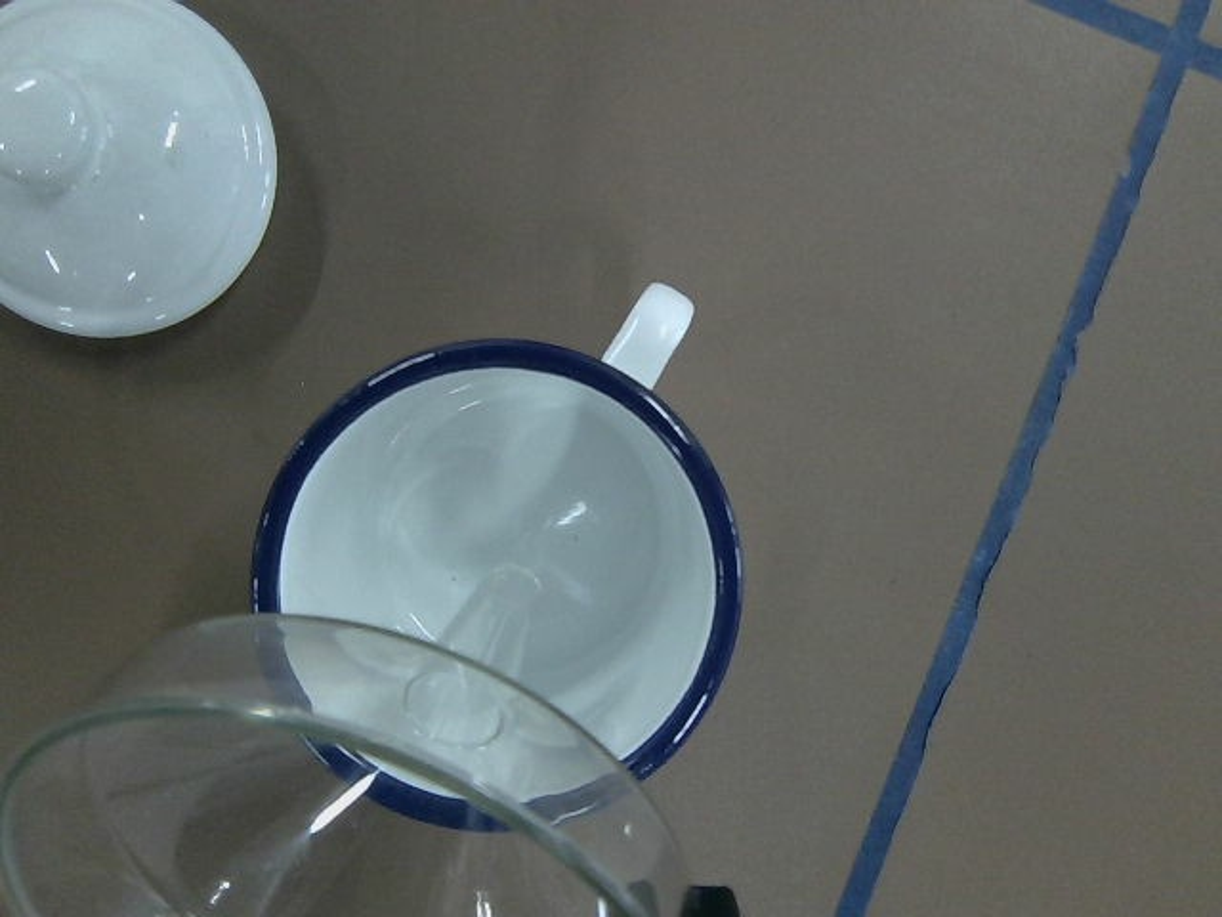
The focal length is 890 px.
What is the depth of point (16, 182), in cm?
25.8
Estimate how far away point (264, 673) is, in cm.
20.4
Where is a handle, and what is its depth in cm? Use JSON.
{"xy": [650, 323], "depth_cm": 23.5}
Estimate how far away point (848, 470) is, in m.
0.302
